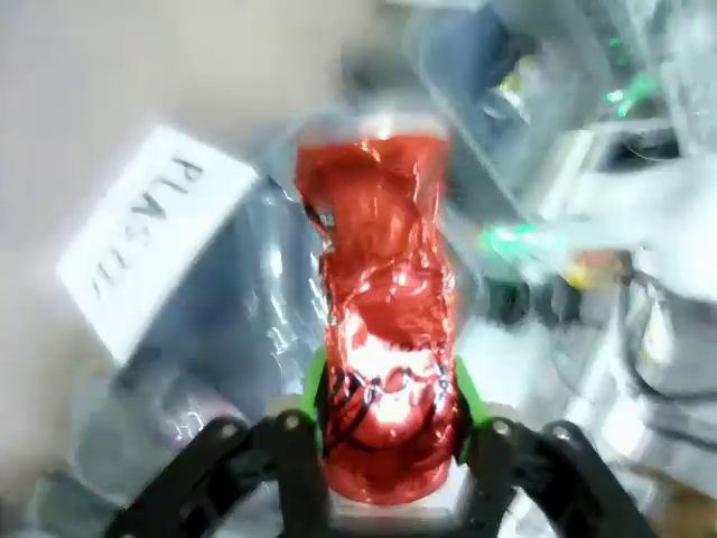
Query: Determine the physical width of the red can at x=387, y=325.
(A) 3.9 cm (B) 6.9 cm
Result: A
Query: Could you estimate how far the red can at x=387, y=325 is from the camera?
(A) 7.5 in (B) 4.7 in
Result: B
